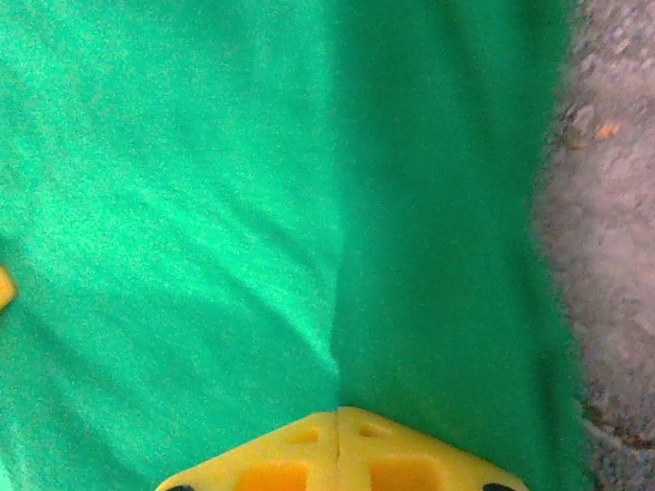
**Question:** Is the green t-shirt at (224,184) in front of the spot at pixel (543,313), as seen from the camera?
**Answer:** Nope.

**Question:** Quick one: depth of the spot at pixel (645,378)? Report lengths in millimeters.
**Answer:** 68

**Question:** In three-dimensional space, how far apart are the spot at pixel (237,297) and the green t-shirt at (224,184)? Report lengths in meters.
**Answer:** 0.027

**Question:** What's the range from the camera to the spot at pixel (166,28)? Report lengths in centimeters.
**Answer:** 11.5

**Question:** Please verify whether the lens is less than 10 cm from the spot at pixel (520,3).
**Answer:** Yep.

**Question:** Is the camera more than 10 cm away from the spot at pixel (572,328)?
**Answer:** Nope.

